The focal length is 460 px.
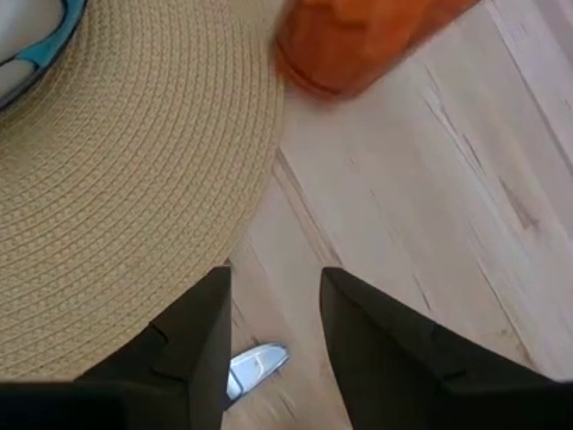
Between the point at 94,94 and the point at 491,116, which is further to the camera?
the point at 491,116

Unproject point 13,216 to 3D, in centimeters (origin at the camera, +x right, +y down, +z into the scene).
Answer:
(-12.0, 0.1, 18.6)

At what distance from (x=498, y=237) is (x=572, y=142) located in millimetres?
120

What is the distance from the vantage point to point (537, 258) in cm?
33.1

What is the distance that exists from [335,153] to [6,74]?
175mm

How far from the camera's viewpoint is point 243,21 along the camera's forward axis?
258 millimetres

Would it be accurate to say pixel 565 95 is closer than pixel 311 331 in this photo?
No

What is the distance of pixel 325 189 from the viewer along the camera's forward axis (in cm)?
26.3

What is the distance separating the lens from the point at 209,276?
3.84 inches

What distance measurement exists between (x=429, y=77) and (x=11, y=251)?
0.903 ft

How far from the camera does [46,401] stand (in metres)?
0.032

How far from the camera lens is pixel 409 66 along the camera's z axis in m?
0.312

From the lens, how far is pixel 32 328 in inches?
7.16

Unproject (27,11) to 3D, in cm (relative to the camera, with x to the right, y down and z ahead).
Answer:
(-11.7, -9.2, 19.0)

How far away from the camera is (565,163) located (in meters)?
0.364

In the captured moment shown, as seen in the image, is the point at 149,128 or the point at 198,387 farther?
the point at 149,128

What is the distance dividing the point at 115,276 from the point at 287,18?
0.164 meters
